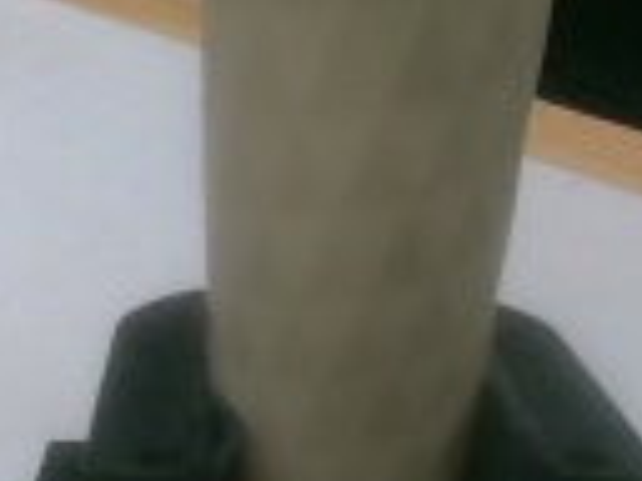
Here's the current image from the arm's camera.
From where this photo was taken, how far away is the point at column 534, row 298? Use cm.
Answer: 38.6 centimeters.
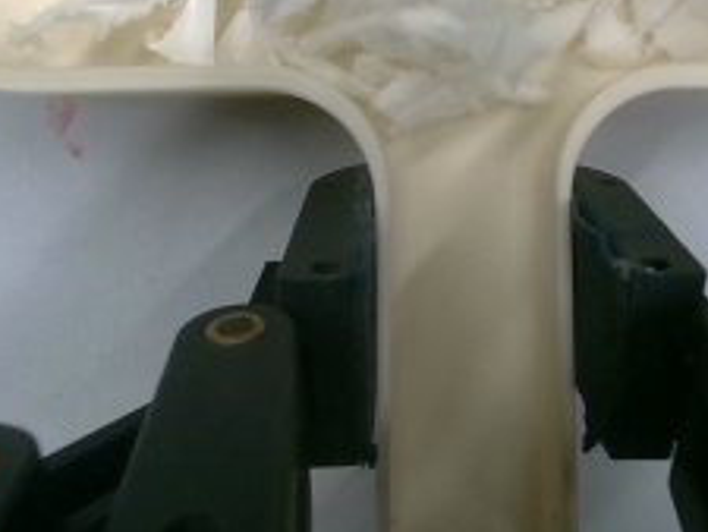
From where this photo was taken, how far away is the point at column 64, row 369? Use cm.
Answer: 12.6 centimeters.
